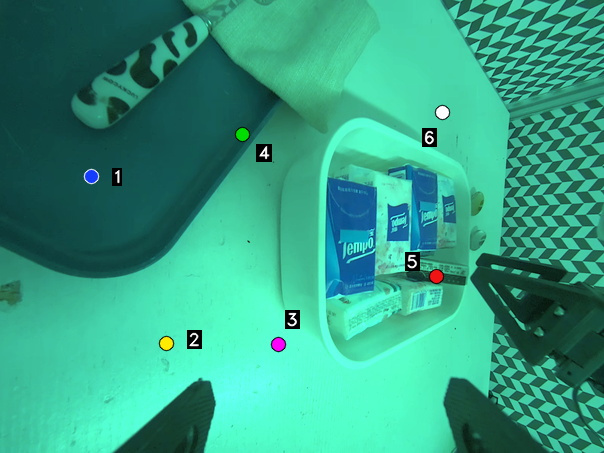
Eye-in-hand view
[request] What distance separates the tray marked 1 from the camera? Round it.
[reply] 13 centimeters.
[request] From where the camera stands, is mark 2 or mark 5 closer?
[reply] Mark 2.
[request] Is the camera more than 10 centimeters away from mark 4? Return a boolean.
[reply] True
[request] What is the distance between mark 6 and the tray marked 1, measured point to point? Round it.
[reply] 45 centimeters.
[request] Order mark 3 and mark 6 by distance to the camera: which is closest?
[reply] Mark 3.
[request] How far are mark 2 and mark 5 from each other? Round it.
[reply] 26 centimeters.
